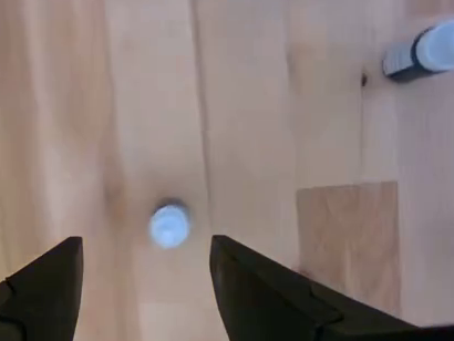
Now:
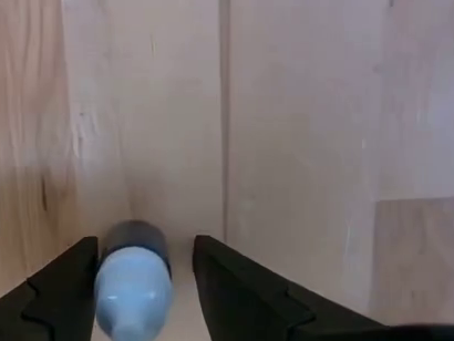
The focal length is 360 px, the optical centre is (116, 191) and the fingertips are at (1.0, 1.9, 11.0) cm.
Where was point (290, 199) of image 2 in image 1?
[246, 189]
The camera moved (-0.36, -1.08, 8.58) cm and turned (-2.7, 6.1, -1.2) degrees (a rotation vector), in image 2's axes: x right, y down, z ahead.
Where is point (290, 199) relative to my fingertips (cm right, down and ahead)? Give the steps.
Same point in image 1: (246, 189)
Lens distortion: small
Corrected for the turn = (246, 189) rotated by (2.7, -6.1, 1.2) degrees = (204, 175)
Parallax in x = 204 - 290 = -86 px
Pixels from centre = 204 - 116 = 88 px
Depth = (focal length · move right - pixels from centre · move ahead) / parallax = (360 · (-0.36) - 88 · 8.58) / (-86) = (-129.6 - 755.04) / (-86) = -884.64 / (-86) = 10.3 cm
Right of the camera = (x - centre x) · depth / focal length = (290 - 116) · 10.3 / 360 = 5.0 cm
Down from the camera = (y - centre y) · depth / focal length = (199 - 191) · 10.3 / 360 = 0.2 cm
Offset = (right, down, depth) - fingertips = (5.0, 0.2, 10.3) - (1.0, 1.9, 11.0) = (4.0, -1.7, -0.7) cm
Would the fingertips close on that exact spot? maybe
